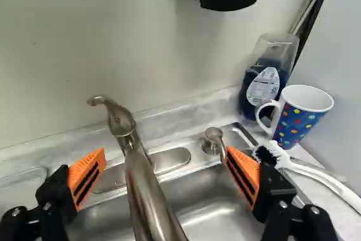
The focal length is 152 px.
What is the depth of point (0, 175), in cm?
37.9
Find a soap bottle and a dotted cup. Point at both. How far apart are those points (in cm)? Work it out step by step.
Soap bottle: at (260, 84), depth ≈ 35.6 cm
Dotted cup: at (299, 123), depth ≈ 30.8 cm
Gap in the image plane ≈ 10.4 cm
Depth gap = 35.6 − 30.8 = 4.8 cm
Straight-line distance = √(gap in the image plane² + depth gap²) = √(10.4² + 4.8²) = 11.5 cm
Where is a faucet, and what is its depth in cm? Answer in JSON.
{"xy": [149, 208], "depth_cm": 14.1}
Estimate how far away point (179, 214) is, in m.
0.456
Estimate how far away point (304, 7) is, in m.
0.327
